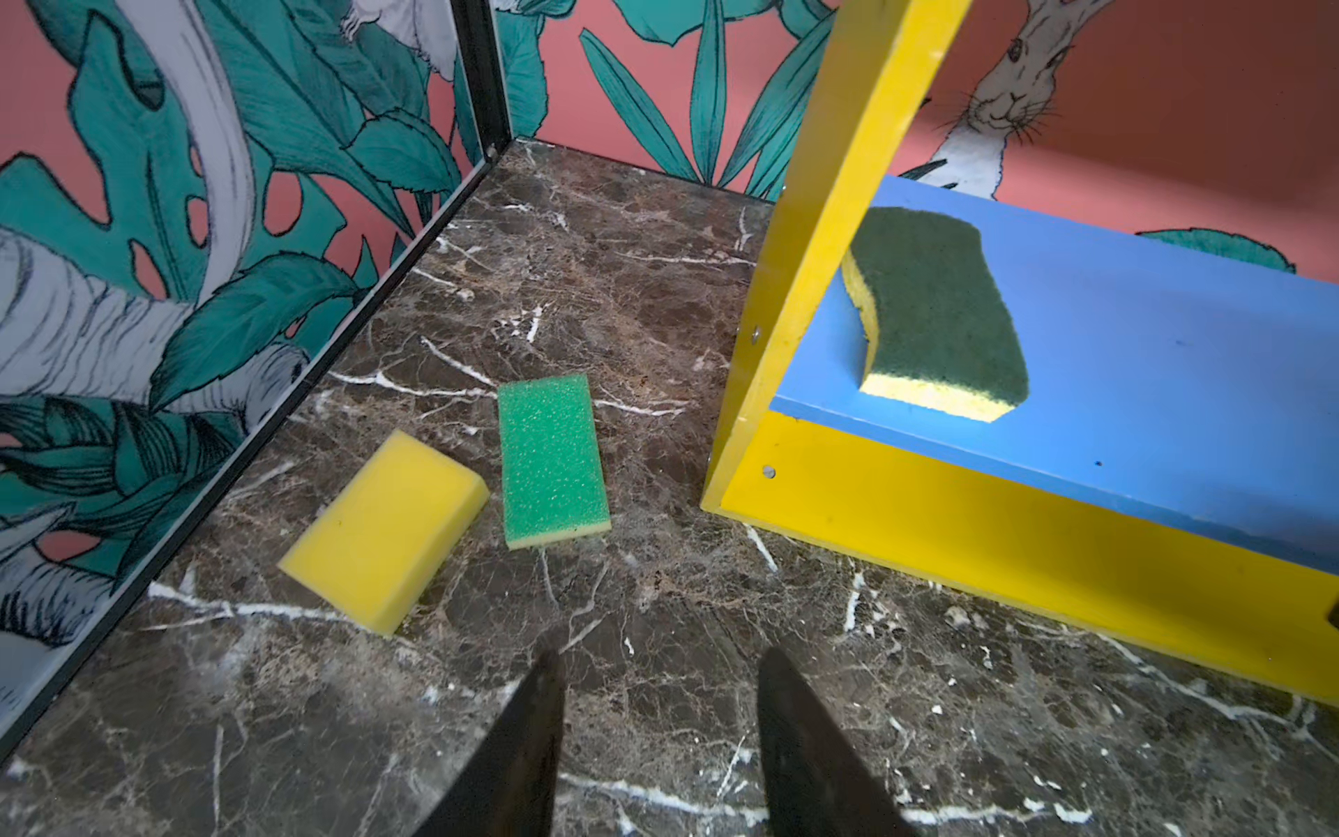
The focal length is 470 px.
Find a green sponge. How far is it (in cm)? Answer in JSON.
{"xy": [555, 457], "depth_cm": 33.1}
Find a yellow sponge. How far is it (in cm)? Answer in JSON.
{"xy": [384, 529], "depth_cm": 28.6}
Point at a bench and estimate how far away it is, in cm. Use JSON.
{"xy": [653, 217], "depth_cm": 51.1}
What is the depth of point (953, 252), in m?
0.250
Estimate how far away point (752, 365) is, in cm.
22.9
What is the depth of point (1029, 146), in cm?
46.5
